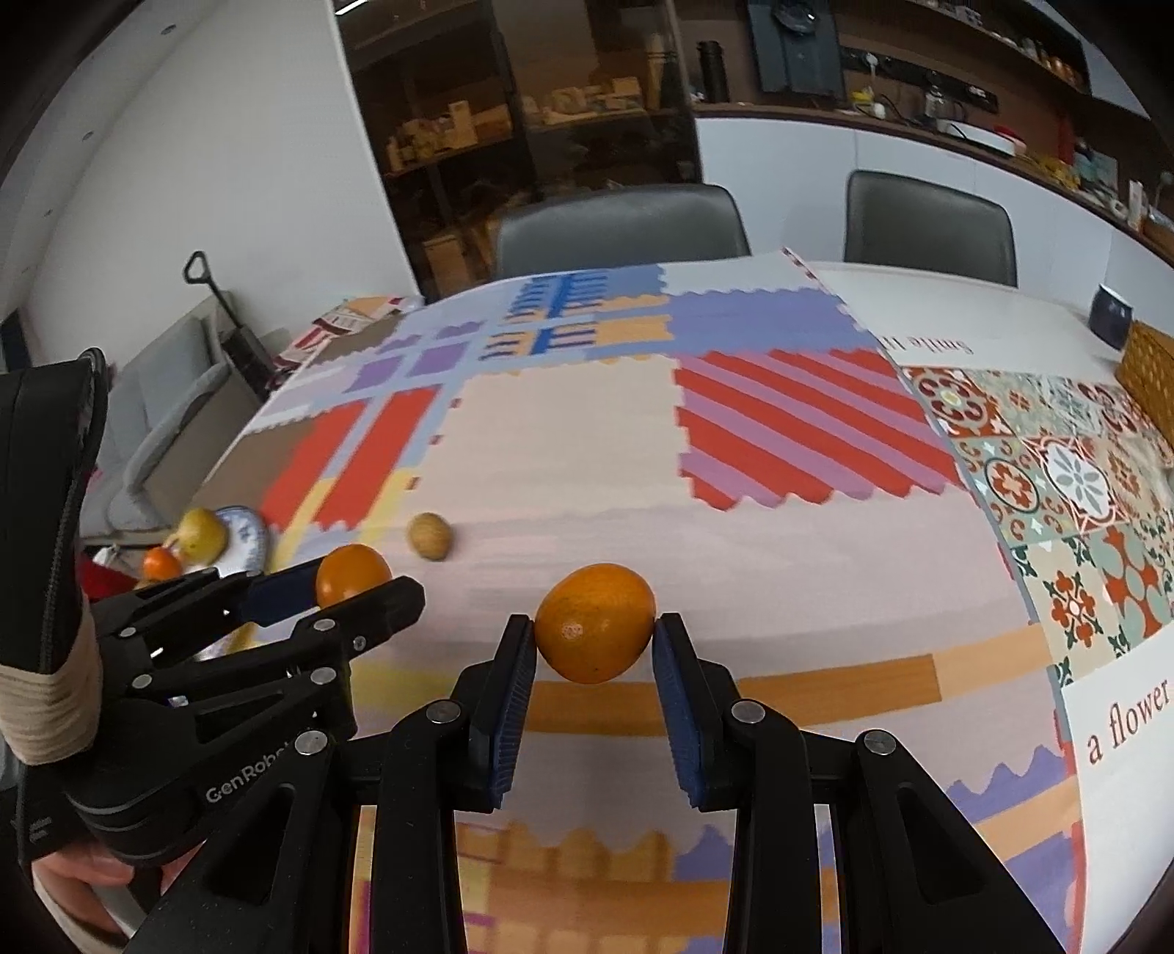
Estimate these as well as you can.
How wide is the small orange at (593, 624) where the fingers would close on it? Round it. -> 3 cm
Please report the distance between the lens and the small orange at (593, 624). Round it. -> 11 cm
